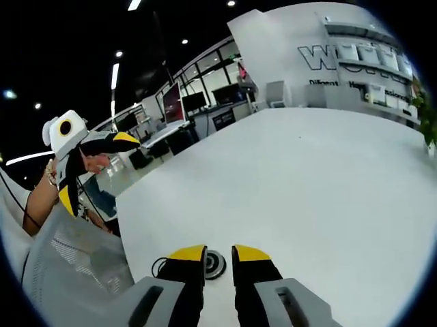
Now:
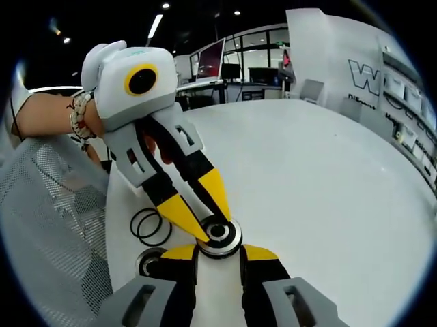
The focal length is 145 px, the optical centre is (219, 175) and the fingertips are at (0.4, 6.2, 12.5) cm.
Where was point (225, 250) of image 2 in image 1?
[216, 272]
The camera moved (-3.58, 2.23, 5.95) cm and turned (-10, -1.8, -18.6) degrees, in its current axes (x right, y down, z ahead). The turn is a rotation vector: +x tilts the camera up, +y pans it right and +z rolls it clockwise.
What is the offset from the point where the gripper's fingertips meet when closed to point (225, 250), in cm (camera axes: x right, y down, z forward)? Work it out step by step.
In image 1: (216, 272)
Lens distortion: too large to triangulate
Depth ~ 10.8 cm
Right of the camera ~ 0.5 cm
Down from the camera ~ 6.2 cm
From the fingertips = (right, down, depth) - fingertips = (0.5, 6.2, 10.8) - (0.4, 6.2, 12.5) = (0.1, 0.0, -1.7) cm
Would closing now pinch that exact spot? yes
